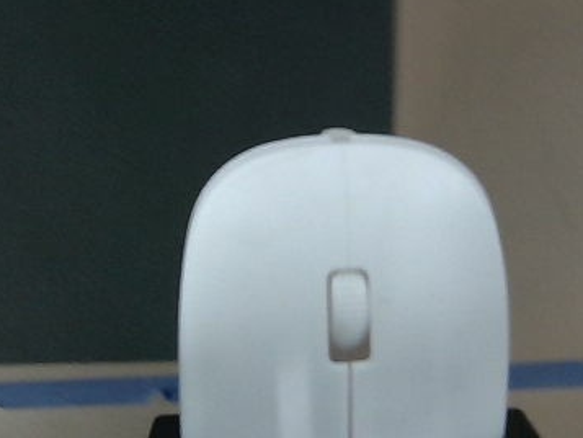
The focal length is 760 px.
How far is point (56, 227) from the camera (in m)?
0.233
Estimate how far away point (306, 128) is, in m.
0.227
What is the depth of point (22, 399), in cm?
24.9
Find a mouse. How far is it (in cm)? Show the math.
Location: (345, 335)
Edges: (180, 348), (507, 348)
Span in pixels = 507 - 180 = 327 px
Actual span ≈ 5.7 cm
Depth = focal length × actual span / span in pixels = 760 × 5.7 / 327 = 13.2 cm
